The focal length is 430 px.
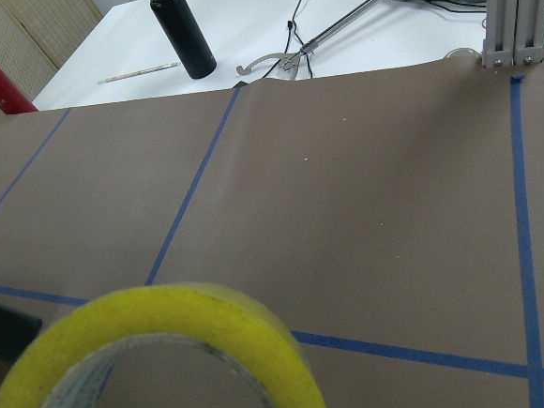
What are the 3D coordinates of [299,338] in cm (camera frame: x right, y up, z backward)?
(2.7, -12.9, -41.7)

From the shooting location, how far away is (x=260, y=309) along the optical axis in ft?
0.523

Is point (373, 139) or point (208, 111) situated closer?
point (373, 139)

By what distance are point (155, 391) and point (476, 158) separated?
417 millimetres

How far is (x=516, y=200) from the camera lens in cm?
42.9

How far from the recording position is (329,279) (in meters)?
0.445

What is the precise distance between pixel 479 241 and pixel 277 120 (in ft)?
1.080

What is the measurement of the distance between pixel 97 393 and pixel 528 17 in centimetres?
55.2

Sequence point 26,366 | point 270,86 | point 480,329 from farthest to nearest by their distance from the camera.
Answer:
point 270,86 → point 480,329 → point 26,366

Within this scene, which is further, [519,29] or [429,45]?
[429,45]

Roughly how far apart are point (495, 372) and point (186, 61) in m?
0.839

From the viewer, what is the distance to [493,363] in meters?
0.349

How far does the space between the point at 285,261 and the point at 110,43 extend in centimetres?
109.9

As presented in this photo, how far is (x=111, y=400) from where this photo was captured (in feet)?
1.458

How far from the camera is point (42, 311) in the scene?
557mm

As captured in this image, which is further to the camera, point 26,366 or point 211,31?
point 211,31

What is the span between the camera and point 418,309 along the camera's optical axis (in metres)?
0.396

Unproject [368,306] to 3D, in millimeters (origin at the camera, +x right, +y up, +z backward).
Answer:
(91, -97, -414)

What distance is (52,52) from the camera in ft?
5.996

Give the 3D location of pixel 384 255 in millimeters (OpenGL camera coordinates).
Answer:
(114, -52, -441)

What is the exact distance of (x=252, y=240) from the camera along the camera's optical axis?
0.511 m

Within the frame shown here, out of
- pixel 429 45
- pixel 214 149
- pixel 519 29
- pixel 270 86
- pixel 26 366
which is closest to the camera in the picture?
pixel 26 366

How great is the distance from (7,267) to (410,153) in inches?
23.40
